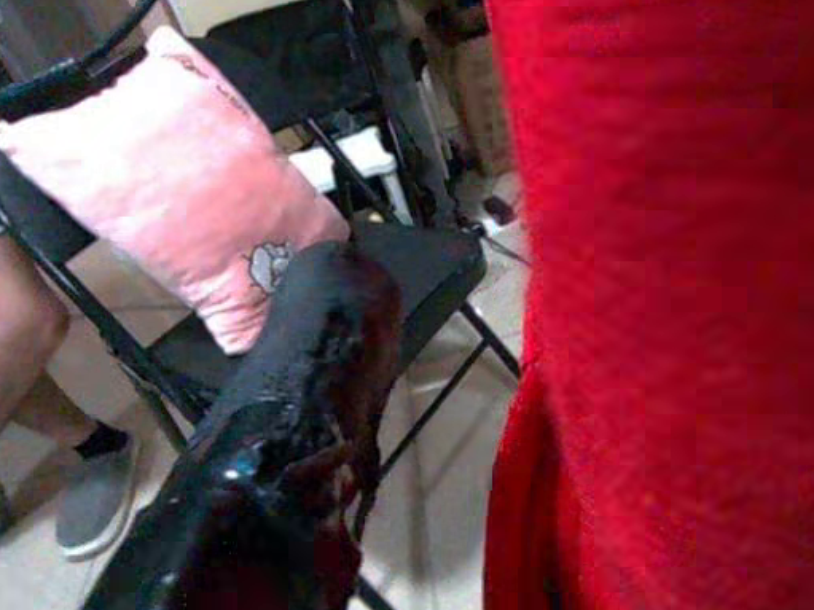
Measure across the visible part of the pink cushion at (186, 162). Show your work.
Real size ≈ 25.0 cm
Edge pixels: (115, 246), (243, 98)
Size in the image = sqrt((243 - 115)^2 + (246 - 98)^2) = 196 px
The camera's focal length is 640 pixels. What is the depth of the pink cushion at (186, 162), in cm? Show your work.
Depth = focal length * real size / size in the image = 640 * 25.0 / 196 = 81.6 cm
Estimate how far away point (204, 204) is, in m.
0.774
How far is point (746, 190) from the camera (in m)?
0.065
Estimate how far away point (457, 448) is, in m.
1.077
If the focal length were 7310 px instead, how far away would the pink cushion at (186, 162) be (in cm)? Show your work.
Depth = focal length * real size / size in the image = 7310 * 25.0 / 196 = 932.4 cm
